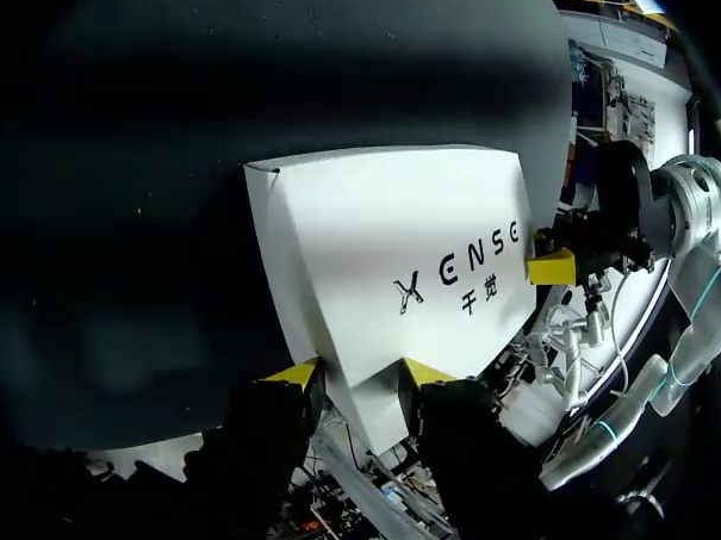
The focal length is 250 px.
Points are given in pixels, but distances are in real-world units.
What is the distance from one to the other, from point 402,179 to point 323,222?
40 millimetres

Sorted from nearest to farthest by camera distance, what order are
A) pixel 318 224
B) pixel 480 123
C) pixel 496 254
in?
pixel 318 224, pixel 496 254, pixel 480 123

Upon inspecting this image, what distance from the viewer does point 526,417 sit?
3936 mm

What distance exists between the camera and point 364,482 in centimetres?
64.3

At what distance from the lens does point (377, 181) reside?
95 millimetres

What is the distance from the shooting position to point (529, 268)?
0.534 ft

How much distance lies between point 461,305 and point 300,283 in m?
0.09

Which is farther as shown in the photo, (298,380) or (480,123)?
(480,123)

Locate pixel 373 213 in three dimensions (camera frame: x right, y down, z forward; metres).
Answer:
(0.005, -0.022, 0.096)

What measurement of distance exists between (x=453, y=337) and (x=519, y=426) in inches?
243.82

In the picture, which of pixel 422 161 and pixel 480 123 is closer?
pixel 422 161

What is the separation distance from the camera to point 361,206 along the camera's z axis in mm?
93

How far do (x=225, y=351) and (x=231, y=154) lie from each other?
117 mm

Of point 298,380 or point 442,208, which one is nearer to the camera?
point 298,380

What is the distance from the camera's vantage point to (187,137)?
0.265 ft

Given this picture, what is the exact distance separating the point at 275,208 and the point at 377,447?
0.436ft

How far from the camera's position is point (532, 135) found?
25.8cm

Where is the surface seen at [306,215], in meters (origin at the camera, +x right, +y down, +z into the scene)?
(-0.018, -0.019, 0.083)

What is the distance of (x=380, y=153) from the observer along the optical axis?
9.4 cm

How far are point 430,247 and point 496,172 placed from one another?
82mm

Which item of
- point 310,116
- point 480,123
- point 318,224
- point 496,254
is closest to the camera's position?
point 318,224

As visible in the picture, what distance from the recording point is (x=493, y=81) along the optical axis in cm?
17.1

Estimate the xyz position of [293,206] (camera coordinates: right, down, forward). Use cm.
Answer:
(-2.2, -2.1, 8.0)
